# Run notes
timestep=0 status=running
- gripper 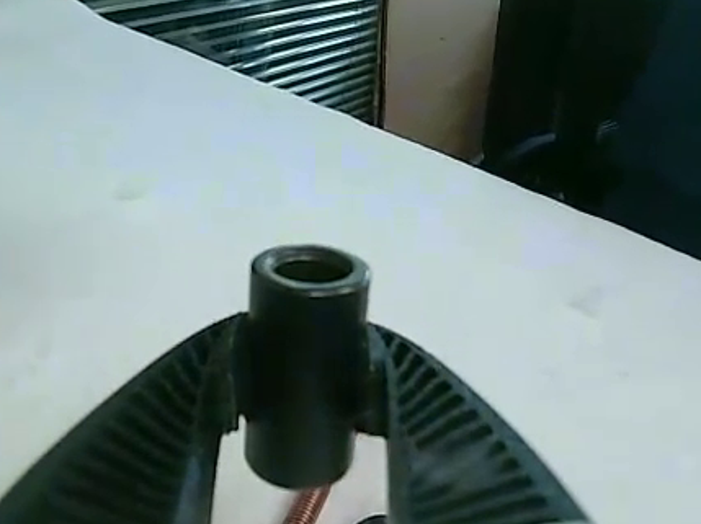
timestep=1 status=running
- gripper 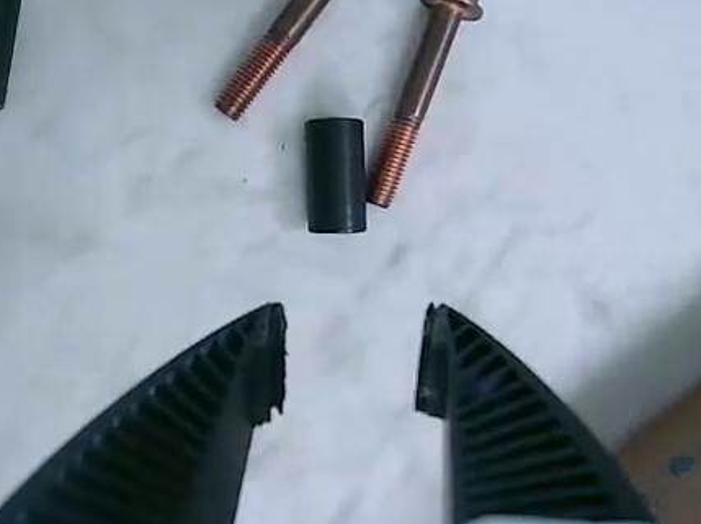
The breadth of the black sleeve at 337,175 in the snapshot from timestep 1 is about 2 cm.
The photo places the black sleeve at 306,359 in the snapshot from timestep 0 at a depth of 12 cm.
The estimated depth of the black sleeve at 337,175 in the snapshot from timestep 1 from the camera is 22 cm.
